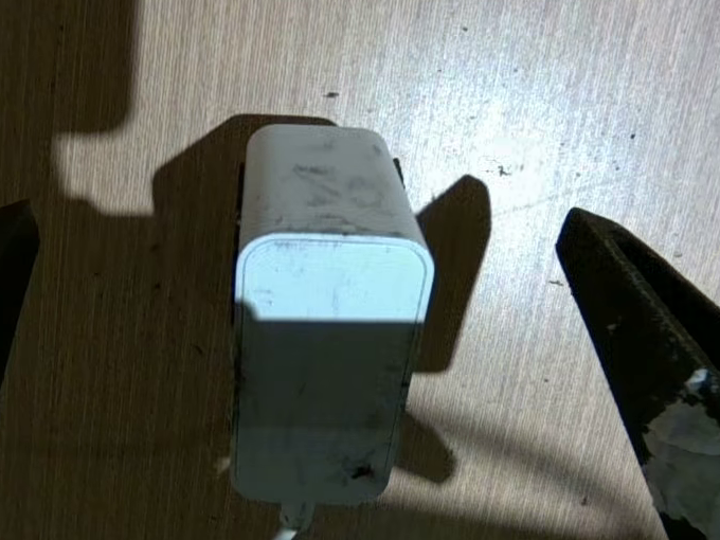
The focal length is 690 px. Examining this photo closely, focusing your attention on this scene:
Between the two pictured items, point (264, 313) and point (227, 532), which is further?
point (227, 532)

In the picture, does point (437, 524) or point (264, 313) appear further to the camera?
point (437, 524)

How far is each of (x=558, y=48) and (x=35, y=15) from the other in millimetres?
110

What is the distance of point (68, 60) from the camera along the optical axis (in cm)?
13.6

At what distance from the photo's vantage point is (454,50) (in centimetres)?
14.9

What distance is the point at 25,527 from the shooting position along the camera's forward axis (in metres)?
0.16

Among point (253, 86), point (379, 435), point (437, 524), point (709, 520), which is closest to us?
point (709, 520)

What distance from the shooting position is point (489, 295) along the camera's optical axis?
0.539ft

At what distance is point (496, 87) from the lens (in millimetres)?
152

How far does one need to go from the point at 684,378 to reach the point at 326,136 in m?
0.07

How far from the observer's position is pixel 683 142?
6.36 inches

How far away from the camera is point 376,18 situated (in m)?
0.14

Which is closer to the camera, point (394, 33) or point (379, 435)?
point (379, 435)

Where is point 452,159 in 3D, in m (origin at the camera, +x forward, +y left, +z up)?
(0.155, -0.019, 0.024)

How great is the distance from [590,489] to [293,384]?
108mm

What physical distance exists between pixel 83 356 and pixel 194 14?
81mm

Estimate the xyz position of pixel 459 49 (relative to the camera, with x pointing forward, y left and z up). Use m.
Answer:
(0.149, -0.020, 0.046)

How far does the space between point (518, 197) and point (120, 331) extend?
9.5cm

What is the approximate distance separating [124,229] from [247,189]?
1.95 inches

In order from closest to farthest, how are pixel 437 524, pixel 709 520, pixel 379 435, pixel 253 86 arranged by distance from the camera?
pixel 709 520 → pixel 379 435 → pixel 253 86 → pixel 437 524

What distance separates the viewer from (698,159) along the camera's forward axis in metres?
0.16

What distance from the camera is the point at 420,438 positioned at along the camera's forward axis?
0.17 metres

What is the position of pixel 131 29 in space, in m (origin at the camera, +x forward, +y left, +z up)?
(0.137, 0.048, 0.050)
